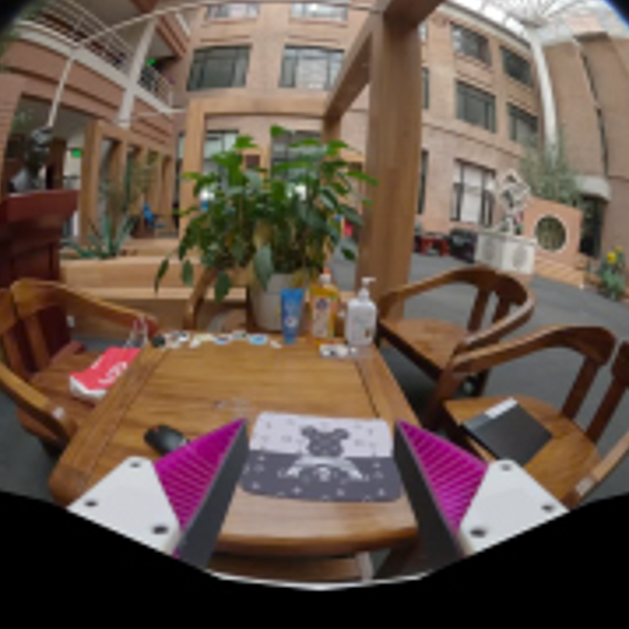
Depth estimate for point (318, 289), please. No need to be exact. It's about 0.9 metres away.
Depth check: which is nearer the camera, point (180, 525) or point (328, 82)? The closer one is point (180, 525).
Please give distance of point (328, 82) from point (180, 525). No need to be exact. Looks like 7.9 metres.
I'd like to know how much farther point (363, 54) is than point (72, 391) from where the camera is. No need to be exact. Point (363, 54) is farther by 1.3 metres.
Depth of point (469, 82) from the viewer? No need to be exact. The depth is 5.8 metres.
Let me know the depth of point (117, 114). No need to be exact. Looks like 4.4 metres.
